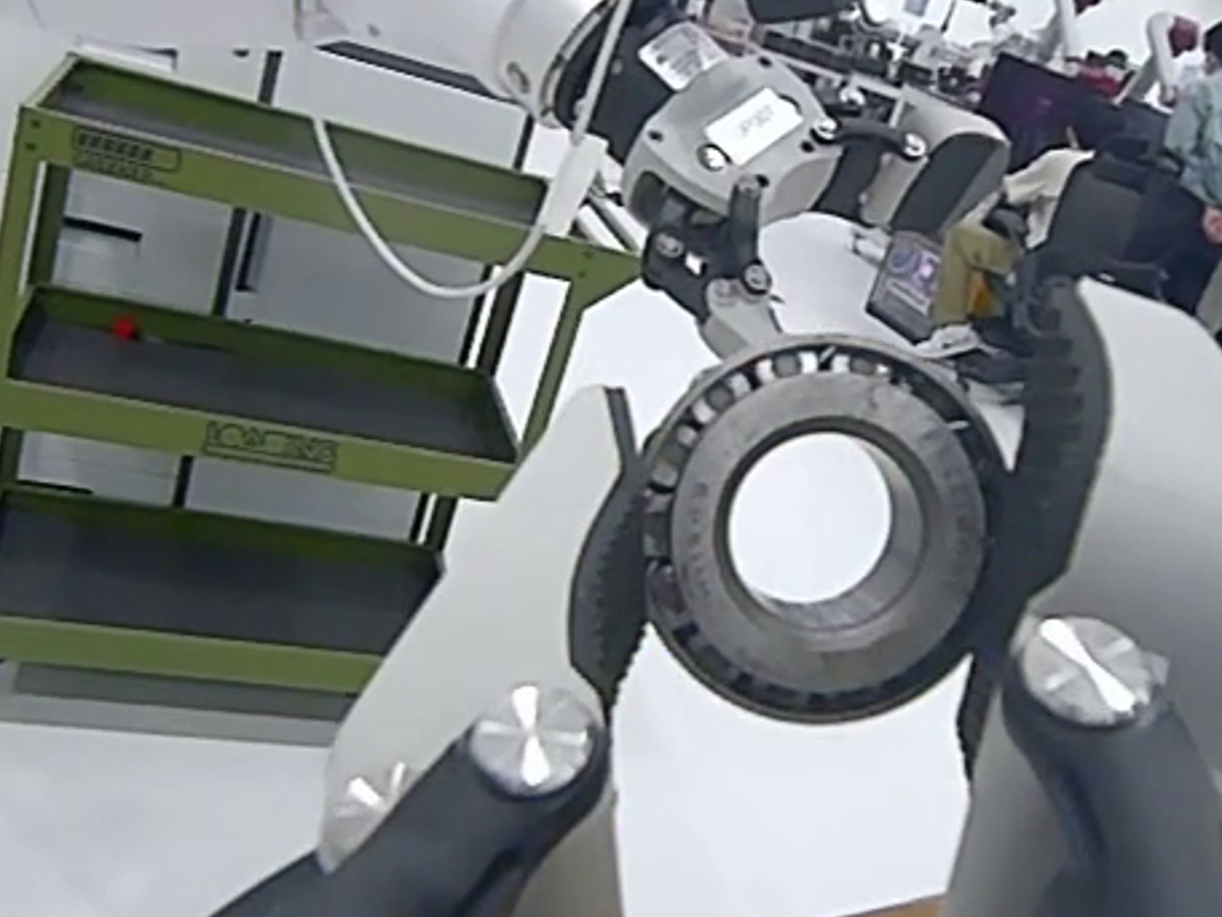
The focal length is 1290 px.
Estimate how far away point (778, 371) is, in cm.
12.0
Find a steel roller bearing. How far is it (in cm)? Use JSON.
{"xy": [837, 658], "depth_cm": 11.9}
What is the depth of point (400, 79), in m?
1.671
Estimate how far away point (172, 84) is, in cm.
158.9
